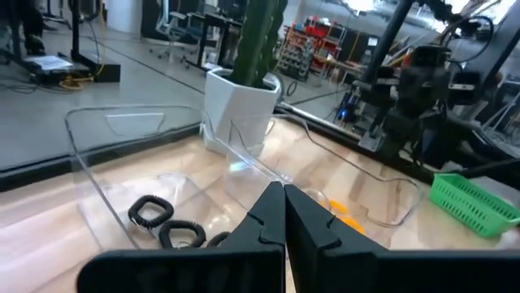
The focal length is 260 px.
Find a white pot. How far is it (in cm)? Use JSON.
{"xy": [236, 101], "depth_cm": 46.0}
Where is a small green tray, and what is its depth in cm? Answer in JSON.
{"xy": [479, 208], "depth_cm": 41.1}
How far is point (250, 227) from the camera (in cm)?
6.9
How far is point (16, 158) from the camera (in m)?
1.525
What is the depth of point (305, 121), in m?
0.616
